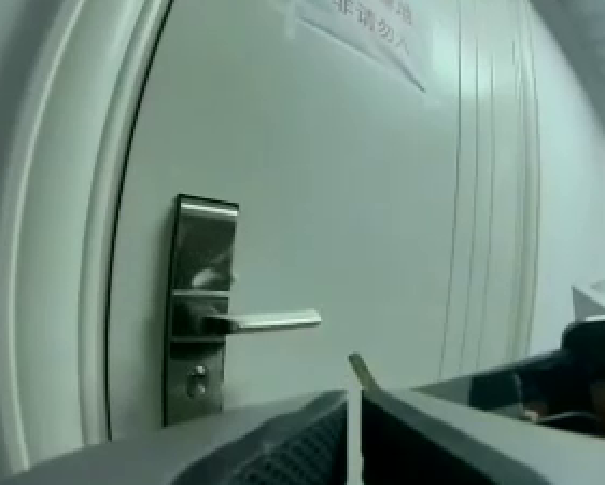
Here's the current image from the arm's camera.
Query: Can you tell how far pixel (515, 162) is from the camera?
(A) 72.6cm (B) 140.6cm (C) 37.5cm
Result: A
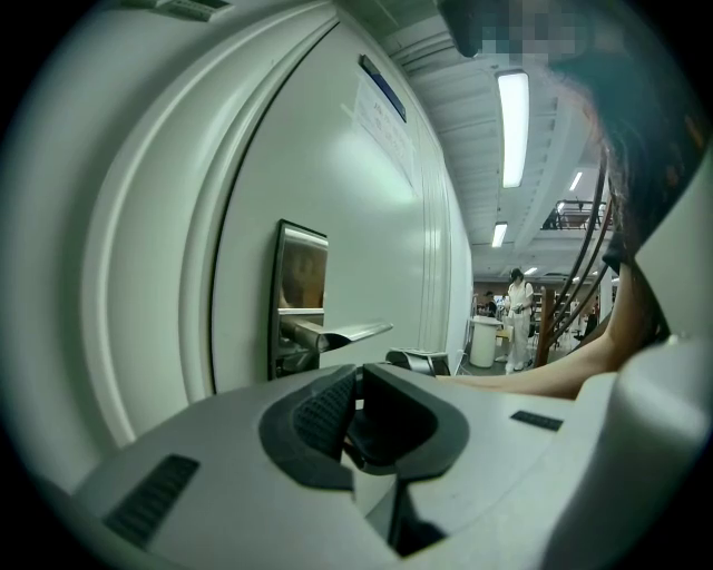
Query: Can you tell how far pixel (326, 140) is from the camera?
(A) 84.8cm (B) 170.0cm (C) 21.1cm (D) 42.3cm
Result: C
